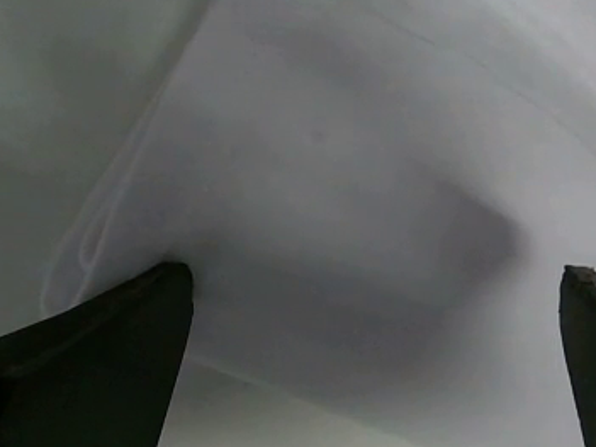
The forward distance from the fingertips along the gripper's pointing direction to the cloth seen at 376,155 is 2 centimetres.
